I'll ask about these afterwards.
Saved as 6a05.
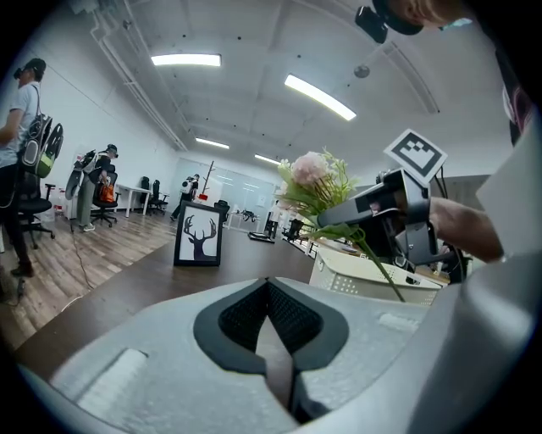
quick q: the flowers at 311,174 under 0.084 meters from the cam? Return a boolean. False
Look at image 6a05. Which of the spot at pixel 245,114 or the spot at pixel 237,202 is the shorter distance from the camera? spot at pixel 245,114
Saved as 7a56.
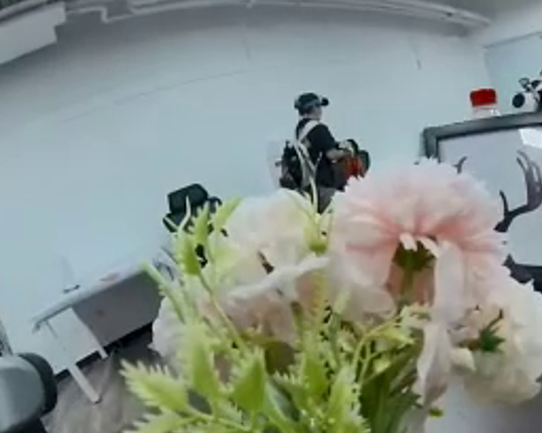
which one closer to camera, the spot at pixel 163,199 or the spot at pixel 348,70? spot at pixel 163,199
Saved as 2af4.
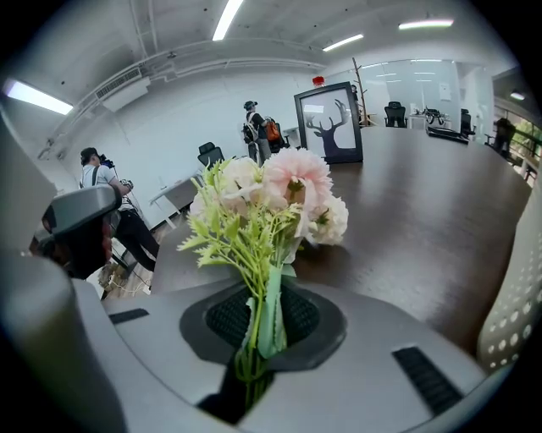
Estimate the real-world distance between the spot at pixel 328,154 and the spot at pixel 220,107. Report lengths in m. 3.55
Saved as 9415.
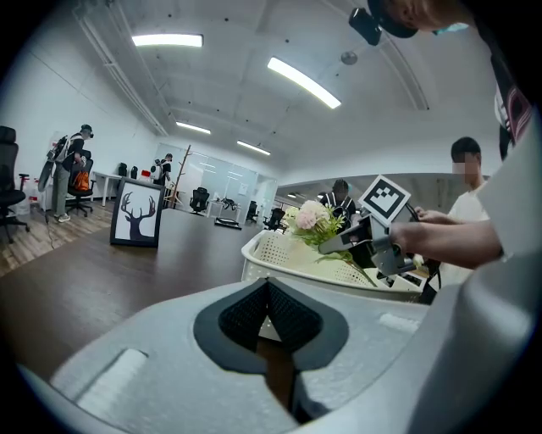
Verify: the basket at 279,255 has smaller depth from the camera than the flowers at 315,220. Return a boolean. False
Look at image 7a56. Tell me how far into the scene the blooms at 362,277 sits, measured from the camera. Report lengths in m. 0.10
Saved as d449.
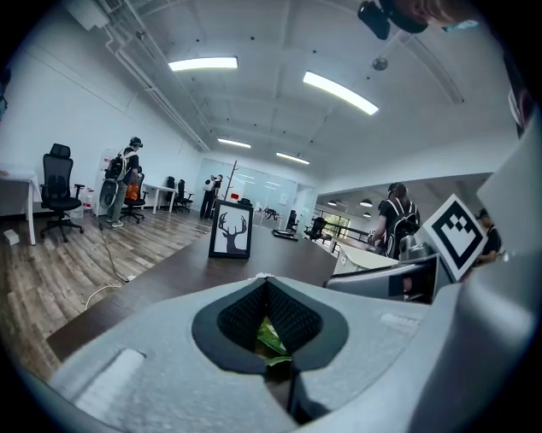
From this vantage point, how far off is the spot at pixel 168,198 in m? 3.62
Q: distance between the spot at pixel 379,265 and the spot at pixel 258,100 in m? 4.22
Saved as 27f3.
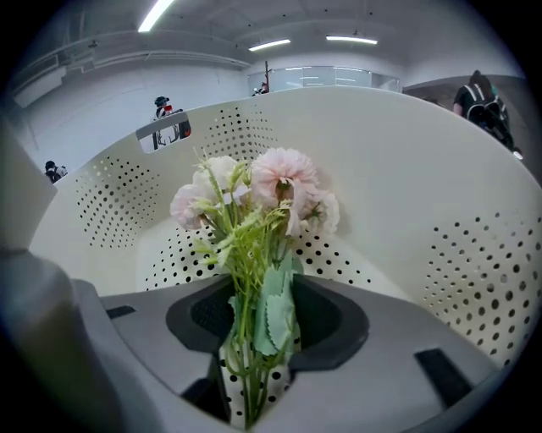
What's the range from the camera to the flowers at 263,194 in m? 0.09
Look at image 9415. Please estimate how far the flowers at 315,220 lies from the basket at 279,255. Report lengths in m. 0.20
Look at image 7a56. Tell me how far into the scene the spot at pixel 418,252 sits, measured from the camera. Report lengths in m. 0.10
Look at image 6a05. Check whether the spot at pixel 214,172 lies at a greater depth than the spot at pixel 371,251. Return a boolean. True
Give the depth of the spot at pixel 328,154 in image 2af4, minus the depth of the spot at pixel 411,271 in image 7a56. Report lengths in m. 0.20
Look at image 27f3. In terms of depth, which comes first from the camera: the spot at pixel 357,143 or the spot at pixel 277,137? spot at pixel 357,143
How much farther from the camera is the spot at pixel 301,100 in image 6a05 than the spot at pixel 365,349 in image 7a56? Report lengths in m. 2.28
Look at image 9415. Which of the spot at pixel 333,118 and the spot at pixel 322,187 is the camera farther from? spot at pixel 322,187
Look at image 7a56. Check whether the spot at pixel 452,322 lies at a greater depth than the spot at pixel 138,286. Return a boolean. False
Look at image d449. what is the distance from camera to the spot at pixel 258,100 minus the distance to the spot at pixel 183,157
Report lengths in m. -1.12
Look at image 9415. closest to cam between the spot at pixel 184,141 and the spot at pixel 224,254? spot at pixel 224,254
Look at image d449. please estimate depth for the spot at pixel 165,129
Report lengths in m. 2.62
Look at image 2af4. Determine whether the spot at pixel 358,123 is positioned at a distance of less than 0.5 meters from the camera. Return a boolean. True
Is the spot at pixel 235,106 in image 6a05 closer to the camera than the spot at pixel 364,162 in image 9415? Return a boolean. False
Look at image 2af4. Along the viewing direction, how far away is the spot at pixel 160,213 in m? 2.77
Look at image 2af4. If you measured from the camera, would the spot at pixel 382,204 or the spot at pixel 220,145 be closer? spot at pixel 382,204
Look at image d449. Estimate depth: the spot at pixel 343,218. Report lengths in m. 4.92
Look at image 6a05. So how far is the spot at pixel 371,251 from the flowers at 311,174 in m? 0.14
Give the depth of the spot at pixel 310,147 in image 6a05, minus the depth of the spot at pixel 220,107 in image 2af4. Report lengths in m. 1.55
